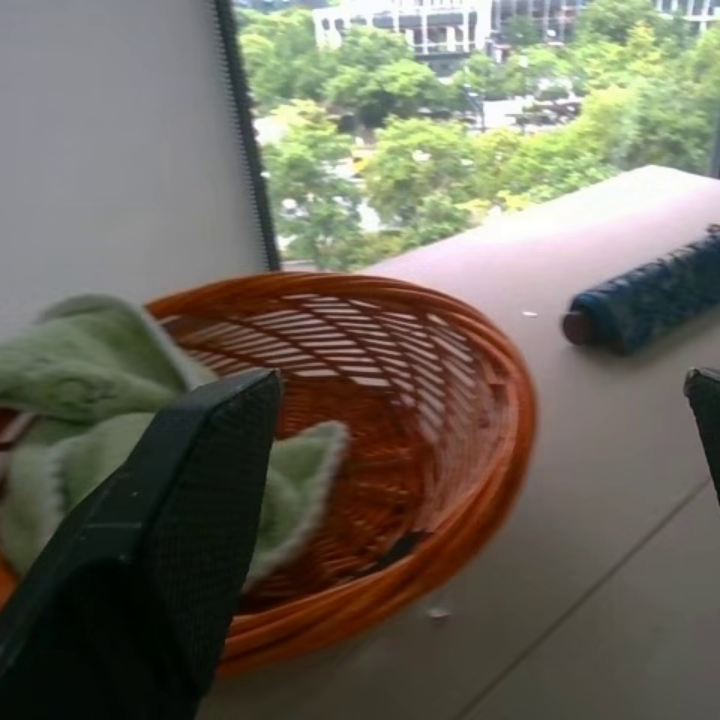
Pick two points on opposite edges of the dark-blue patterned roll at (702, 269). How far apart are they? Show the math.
Physical size ≈ 6.1 cm
Endpoints: (689, 243), (719, 303)
Apparent size = √((719 - 689)² + (303 - 243)²) = 67 px
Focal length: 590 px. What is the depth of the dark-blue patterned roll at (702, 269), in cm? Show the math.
Depth = focal length × physical size / apparent size = 590 × 6.1 / 67 = 53.7 cm
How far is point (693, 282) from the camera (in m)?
0.514
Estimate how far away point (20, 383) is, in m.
0.262
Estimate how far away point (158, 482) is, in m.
0.064
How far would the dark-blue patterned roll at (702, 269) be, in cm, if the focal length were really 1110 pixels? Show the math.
Depth = focal length × physical size / apparent size = 1110 × 6.1 / 67 = 101.1 cm
